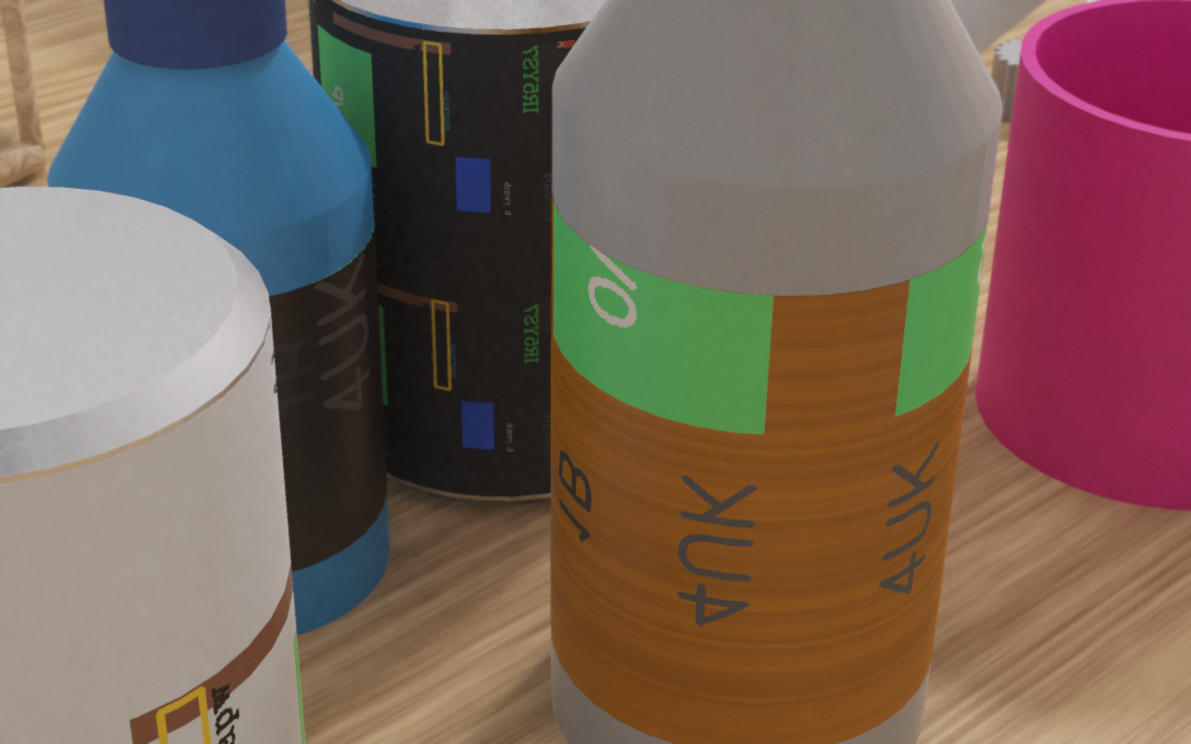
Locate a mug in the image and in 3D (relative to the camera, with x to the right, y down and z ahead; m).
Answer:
(1097, 256), at (0.099, -0.023, 0.398)

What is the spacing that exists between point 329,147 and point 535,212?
0.047m

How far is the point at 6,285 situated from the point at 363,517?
0.404 ft

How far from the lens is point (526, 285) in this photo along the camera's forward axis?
0.385 meters

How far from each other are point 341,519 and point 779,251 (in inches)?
4.92

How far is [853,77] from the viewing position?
27.8 centimetres

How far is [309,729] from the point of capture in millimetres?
357

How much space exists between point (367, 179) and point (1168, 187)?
152 mm

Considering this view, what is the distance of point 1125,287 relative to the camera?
39.7cm

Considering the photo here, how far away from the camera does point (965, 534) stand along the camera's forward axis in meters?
0.410

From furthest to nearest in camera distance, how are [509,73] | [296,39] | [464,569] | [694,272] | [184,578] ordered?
1. [296,39]
2. [464,569]
3. [509,73]
4. [694,272]
5. [184,578]

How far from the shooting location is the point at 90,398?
0.802ft

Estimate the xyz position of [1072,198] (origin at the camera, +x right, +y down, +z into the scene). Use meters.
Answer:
(0.094, -0.034, 0.398)

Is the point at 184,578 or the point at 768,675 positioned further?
the point at 768,675

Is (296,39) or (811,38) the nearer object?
(811,38)

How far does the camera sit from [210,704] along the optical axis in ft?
0.891

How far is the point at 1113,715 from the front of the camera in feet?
1.192

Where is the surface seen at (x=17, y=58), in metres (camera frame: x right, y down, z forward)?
(-0.150, -0.082, 0.525)
